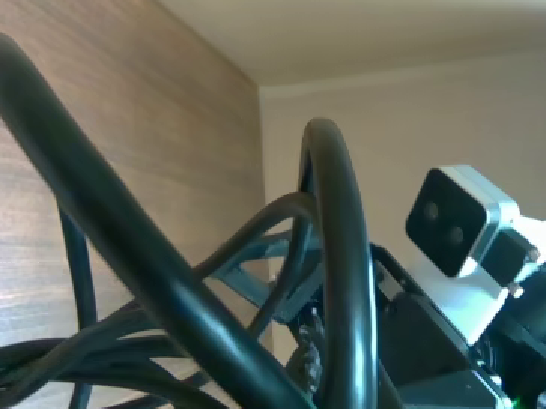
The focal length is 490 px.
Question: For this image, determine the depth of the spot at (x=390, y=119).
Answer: roughly 951 mm

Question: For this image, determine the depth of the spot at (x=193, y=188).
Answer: roughly 747 mm

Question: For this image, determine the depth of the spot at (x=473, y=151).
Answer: roughly 890 mm

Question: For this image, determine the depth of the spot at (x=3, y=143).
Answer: roughly 450 mm

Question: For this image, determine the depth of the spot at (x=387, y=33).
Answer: roughly 817 mm

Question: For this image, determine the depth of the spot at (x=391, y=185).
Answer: roughly 941 mm

